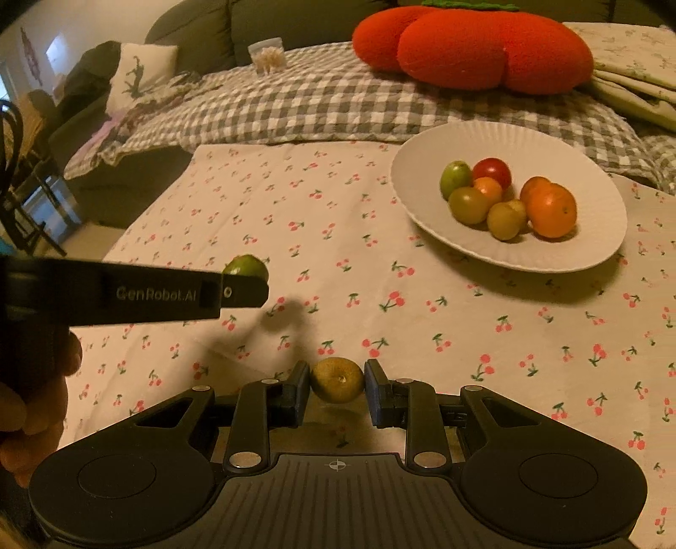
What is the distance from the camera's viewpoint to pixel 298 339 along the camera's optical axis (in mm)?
213

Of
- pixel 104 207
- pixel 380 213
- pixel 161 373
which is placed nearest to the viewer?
pixel 161 373

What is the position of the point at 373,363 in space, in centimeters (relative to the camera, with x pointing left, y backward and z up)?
(-1.4, -12.7, -2.9)

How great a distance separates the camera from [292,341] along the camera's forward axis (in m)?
0.213

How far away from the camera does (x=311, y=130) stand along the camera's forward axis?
14.71 inches

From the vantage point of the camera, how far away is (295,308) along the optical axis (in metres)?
0.230

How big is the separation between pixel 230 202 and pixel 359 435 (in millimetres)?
292

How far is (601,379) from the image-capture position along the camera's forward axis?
144 mm

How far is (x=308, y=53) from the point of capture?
622 mm

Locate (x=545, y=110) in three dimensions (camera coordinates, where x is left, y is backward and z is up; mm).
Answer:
(-249, -273, 220)

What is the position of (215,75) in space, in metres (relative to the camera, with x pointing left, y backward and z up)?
(0.405, -0.795, 0.709)

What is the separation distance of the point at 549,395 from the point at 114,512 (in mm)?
201

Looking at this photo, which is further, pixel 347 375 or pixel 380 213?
pixel 380 213

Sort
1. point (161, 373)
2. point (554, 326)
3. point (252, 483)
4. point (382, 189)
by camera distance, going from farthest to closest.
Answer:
point (382, 189) > point (161, 373) > point (554, 326) > point (252, 483)

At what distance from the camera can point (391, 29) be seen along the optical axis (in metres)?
0.281

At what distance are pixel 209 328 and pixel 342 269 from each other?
0.379 feet

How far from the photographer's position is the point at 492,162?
0.240 metres

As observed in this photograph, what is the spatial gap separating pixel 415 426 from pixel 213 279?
0.280 feet

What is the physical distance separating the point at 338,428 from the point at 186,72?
3.744 ft

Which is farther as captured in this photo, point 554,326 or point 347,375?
point 554,326

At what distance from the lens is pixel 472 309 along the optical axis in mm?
197

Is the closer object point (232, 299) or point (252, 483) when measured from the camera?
point (252, 483)

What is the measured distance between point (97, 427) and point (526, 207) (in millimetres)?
395
